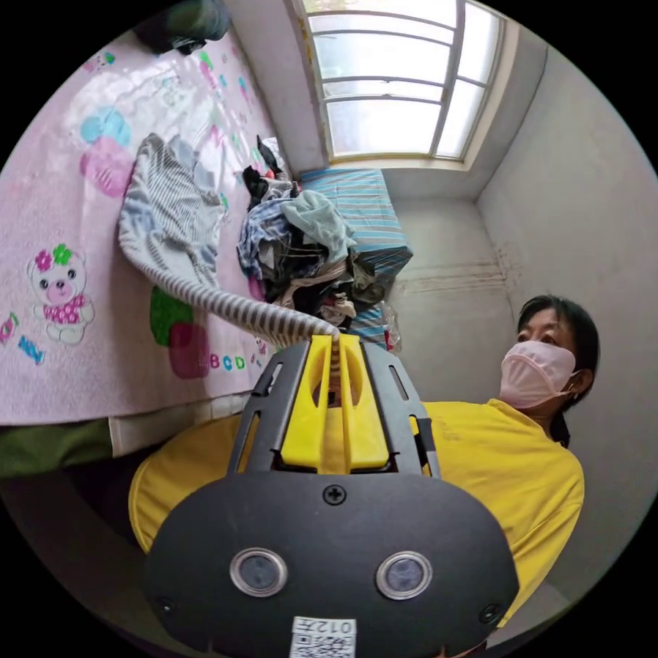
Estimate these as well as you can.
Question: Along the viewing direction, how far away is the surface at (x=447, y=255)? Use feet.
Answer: 7.5 feet.

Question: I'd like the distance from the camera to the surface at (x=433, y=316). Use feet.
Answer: 7.0 feet.

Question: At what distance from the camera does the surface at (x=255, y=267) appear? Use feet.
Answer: 2.6 feet.

